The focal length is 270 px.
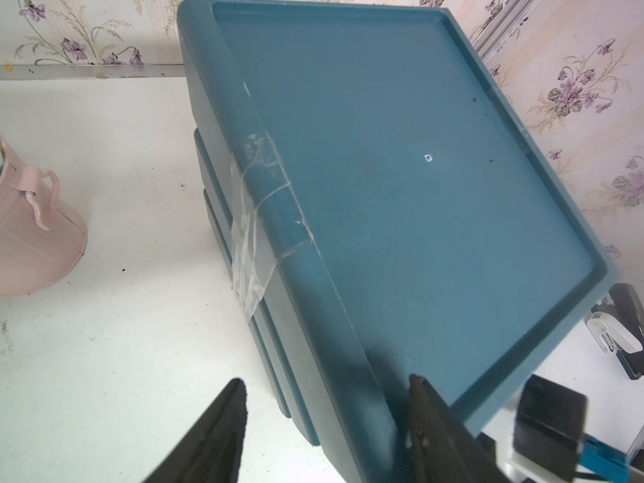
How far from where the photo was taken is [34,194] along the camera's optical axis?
0.643 feet

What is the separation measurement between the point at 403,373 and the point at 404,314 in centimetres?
2.0

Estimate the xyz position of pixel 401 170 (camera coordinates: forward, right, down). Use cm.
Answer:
(13.1, 3.9, -3.3)

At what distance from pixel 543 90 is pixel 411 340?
75.1 cm

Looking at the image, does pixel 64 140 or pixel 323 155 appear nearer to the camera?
pixel 323 155

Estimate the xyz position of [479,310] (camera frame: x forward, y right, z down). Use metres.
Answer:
(0.120, 0.072, 0.029)

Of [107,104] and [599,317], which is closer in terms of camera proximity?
[107,104]

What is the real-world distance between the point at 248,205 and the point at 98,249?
0.264 meters

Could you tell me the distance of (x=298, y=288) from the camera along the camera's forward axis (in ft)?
0.297

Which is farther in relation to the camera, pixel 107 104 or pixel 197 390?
pixel 107 104

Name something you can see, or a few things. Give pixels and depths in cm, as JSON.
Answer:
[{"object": "pink bucket", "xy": [13, 234], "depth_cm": 19.7}]

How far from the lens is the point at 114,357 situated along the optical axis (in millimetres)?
256

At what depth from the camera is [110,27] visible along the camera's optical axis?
34.6 centimetres

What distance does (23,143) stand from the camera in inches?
11.65

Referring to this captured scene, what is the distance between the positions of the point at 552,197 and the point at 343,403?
17.8 centimetres

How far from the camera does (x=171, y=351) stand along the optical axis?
27.0 cm

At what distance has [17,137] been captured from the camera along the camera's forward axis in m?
0.296

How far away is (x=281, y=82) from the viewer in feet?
0.413
